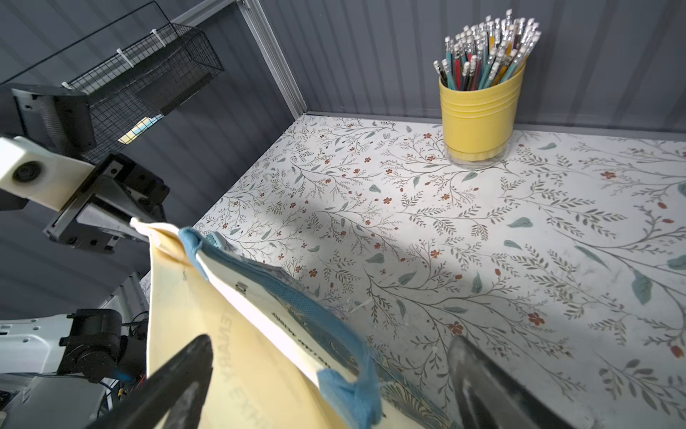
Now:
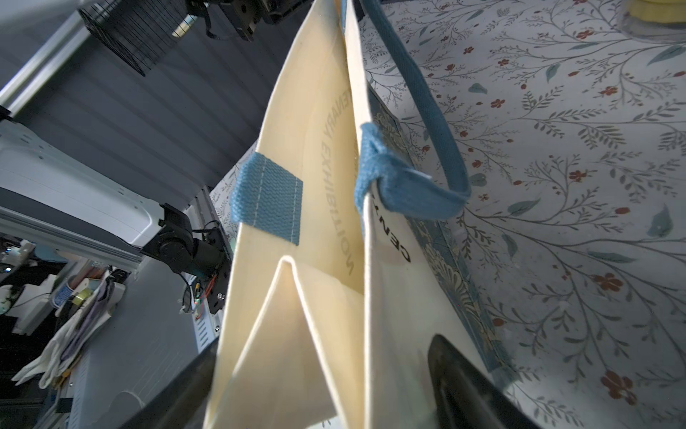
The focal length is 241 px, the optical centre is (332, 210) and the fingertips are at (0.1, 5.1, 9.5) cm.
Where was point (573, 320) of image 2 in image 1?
[441, 359]
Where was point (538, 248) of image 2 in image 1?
[418, 308]
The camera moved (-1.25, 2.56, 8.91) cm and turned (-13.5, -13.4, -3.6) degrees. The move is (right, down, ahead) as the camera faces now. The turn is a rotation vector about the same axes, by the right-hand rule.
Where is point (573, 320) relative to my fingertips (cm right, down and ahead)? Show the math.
Same point in image 1: (441, 359)
Lens distortion: small
Without the rotation = (441, 359) rotated by (13.5, 13.4, 3.6) degrees = (491, 311)
Parallax in x = 491 - 573 = -82 px
Pixels from centre = 491 - 332 = 159 px
Depth = (focal length · move right - pixels from centre · move ahead) / parallax = (241 · (-1.25) - 159 · 8.91) / (-82) = (-301.25 - 1416.69) / (-82) = -1717.94 / (-82) = 21.0 cm
Right of the camera ≈ 21.2 cm
Down from the camera ≈ 8.9 cm
Offset = (right, down, depth) - fingertips = (21.2, 8.9, 21.0) - (0.1, 5.1, 9.5) = (21.1, 3.8, 11.5) cm
Between the fingers? no
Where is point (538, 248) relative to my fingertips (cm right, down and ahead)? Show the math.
Same point in image 1: (418, 308)
Lens distortion: small
Without the rotation = (418, 308) rotated by (13.5, 13.4, 3.6) degrees = (474, 261)
Parallax in x = 474 - 538 = -64 px
Pixels from centre = 474 - 332 = 142 px
Depth = (focal length · move right - pixels from centre · move ahead) / parallax = (241 · (-1.25) - 142 · 8.91) / (-64) = (-301.25 - 1265.22) / (-64) = -1566.47 / (-64) = 24.5 cm
Right of the camera ≈ 21.1 cm
Down from the camera ≈ 3.6 cm
Offset = (right, down, depth) - fingertips = (21.1, 3.6, 24.5) - (0.1, 5.1, 9.5) = (21.0, -1.5, 15.0) cm
Between the fingers? no
